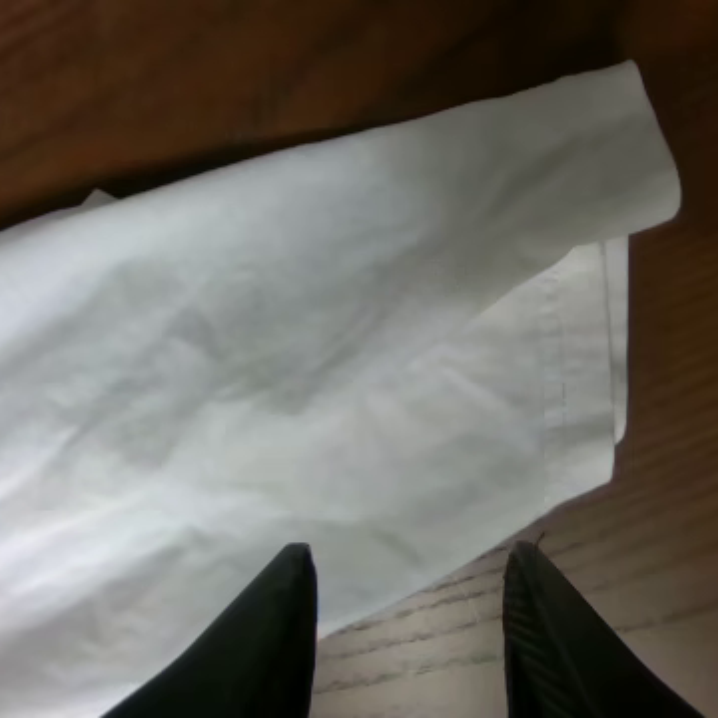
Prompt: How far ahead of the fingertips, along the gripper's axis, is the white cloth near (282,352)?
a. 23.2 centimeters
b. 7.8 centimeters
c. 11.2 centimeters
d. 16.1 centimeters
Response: c. 11.2 centimeters

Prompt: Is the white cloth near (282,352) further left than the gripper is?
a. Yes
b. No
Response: a. Yes

